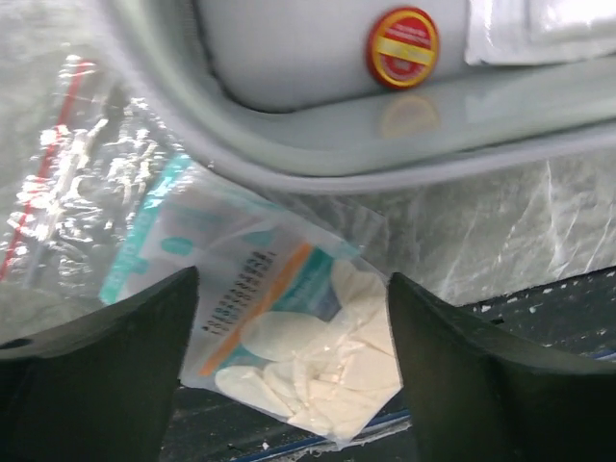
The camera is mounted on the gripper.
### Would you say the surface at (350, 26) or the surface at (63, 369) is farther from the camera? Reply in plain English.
Between the surface at (63, 369) and the surface at (350, 26), the one that lies farther from the camera is the surface at (350, 26).

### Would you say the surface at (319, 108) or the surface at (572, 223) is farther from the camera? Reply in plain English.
Between the surface at (572, 223) and the surface at (319, 108), the one that lies farther from the camera is the surface at (572, 223).

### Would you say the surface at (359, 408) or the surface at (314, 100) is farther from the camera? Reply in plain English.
Between the surface at (314, 100) and the surface at (359, 408), the one that lies farther from the camera is the surface at (359, 408).

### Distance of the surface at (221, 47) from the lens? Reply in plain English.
The range from the camera to the surface at (221, 47) is 12.4 centimeters.

